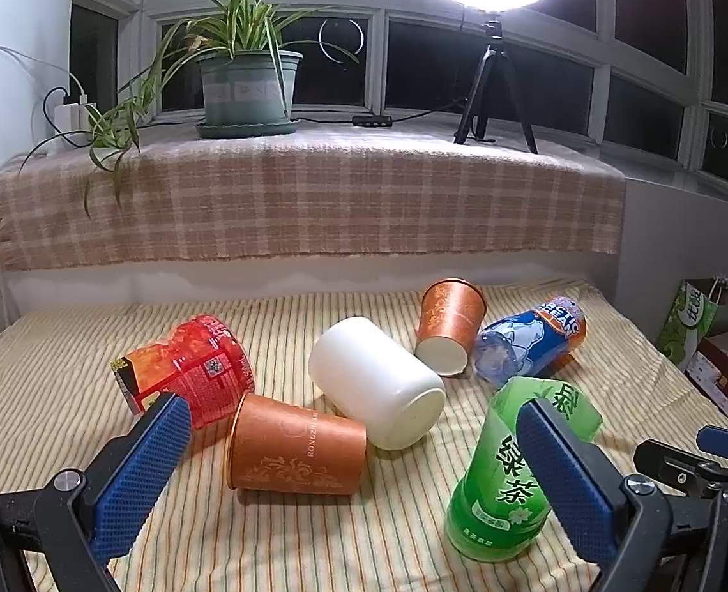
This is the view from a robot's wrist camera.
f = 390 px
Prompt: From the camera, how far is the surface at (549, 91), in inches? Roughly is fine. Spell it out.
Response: Forty-seven inches.

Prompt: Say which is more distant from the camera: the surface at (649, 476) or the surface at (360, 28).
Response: The surface at (360, 28).

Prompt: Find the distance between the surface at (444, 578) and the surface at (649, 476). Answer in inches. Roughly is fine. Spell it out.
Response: Five inches.

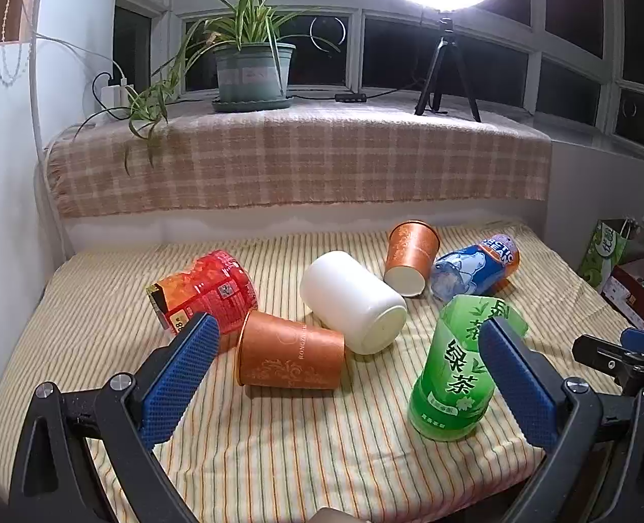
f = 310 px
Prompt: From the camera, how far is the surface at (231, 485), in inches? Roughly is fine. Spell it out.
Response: Seven inches.

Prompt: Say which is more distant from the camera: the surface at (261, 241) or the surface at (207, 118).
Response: The surface at (261, 241).

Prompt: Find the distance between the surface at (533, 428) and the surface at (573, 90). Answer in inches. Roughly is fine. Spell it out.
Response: Seventy-seven inches.

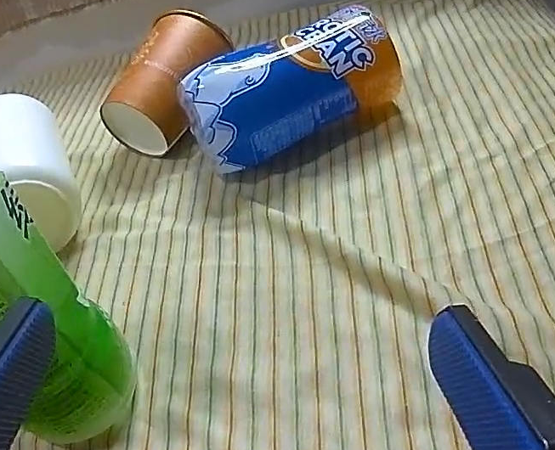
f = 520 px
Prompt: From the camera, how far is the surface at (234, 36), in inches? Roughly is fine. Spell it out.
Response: Seventeen inches.

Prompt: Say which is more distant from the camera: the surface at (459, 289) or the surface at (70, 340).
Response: The surface at (459, 289).

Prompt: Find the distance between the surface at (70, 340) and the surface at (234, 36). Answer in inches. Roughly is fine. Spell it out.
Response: Thirteen inches.

